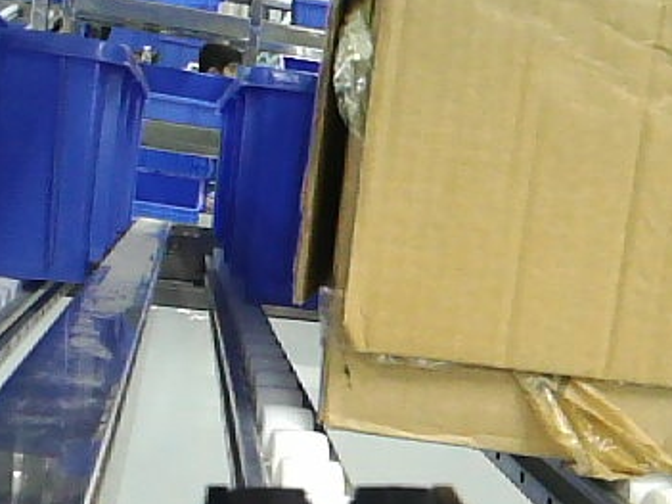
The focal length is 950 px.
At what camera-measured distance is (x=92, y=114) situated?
66.6 cm

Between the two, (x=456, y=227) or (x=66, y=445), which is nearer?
(x=66, y=445)

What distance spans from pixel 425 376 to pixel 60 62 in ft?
1.28

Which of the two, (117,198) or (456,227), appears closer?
(456,227)

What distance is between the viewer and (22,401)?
30.0 cm

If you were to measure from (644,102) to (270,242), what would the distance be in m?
0.47

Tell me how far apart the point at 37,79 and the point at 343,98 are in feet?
1.12

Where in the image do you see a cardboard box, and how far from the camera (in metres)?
[617, 196], 0.372 metres

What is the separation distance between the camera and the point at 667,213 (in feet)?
1.22

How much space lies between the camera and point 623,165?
371mm

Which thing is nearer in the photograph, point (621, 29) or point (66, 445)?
point (66, 445)

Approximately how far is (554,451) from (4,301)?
38.3 cm

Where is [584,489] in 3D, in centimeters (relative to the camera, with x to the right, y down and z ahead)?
(10.3, 9.9, 39.4)

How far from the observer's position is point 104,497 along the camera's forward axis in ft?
0.80

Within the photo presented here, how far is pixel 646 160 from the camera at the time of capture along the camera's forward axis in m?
0.37

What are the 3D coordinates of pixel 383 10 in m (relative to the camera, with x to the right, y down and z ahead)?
(0.018, -0.092, 0.367)

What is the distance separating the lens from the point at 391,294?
37.9cm

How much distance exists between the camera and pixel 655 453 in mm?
382
